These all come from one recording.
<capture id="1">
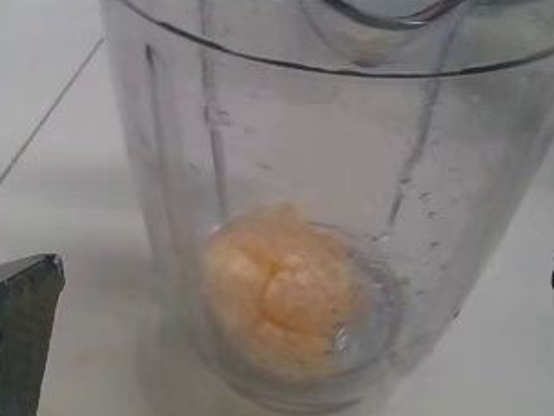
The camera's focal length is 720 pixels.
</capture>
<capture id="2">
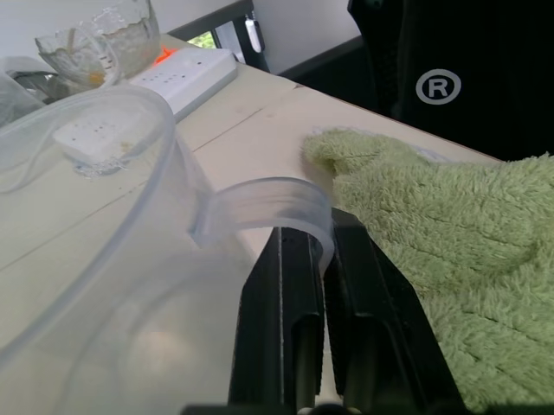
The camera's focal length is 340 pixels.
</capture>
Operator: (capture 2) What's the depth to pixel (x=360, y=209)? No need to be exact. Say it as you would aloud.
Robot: one hundred forty-two millimetres
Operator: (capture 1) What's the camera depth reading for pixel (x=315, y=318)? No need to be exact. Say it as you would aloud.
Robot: two hundred eleven millimetres
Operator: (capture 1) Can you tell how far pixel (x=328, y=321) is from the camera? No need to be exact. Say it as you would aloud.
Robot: two hundred ten millimetres
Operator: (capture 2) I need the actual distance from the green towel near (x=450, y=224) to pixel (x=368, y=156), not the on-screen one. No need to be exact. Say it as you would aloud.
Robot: sixty-six millimetres
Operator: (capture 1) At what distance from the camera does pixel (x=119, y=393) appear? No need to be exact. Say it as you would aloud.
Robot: two hundred fifty-seven millimetres
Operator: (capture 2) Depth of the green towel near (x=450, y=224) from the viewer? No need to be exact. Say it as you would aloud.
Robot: one hundred sixteen millimetres
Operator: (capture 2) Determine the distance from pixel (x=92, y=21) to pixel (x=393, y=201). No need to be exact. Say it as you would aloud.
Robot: four hundred seventy-one millimetres
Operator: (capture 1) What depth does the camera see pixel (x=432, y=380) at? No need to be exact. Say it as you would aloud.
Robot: two hundred sixty-eight millimetres
